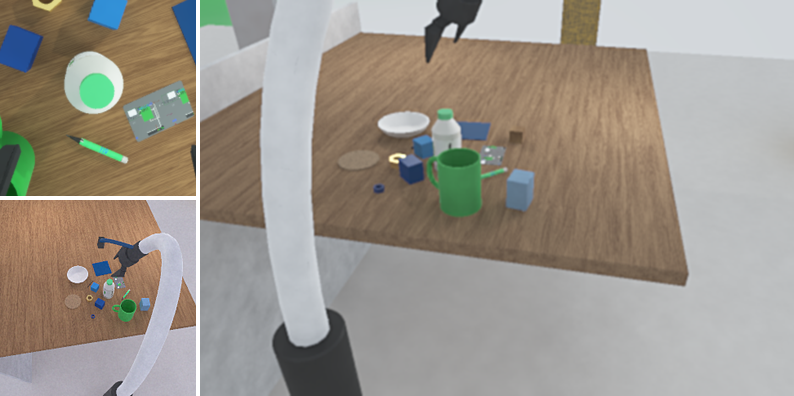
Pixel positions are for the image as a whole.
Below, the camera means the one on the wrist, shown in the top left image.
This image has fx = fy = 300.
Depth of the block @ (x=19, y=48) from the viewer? Around 32.9 centimeters
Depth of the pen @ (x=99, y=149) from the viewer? Around 39.6 centimeters
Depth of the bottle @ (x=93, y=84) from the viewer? Around 25.9 centimeters
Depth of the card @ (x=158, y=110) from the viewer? Around 40.0 centimeters
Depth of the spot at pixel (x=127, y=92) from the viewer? Around 39.2 centimeters
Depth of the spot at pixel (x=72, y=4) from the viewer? Around 36.4 centimeters
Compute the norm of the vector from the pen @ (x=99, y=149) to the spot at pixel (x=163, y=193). Around 11.4 centimeters
